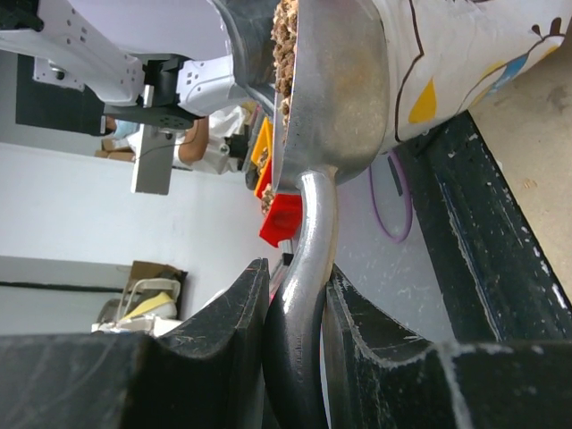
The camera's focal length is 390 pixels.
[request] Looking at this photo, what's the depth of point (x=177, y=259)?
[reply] 104.3 inches
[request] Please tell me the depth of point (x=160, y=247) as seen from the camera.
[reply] 105.4 inches
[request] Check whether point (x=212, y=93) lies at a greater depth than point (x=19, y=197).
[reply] Nope
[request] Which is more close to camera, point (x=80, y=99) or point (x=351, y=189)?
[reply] Point (x=351, y=189)
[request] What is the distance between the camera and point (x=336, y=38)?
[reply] 5.0 inches
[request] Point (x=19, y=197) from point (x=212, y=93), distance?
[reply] 105.8 inches
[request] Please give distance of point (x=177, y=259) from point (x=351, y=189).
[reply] 87.9 inches
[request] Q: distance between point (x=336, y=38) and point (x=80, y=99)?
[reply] 46.8 inches
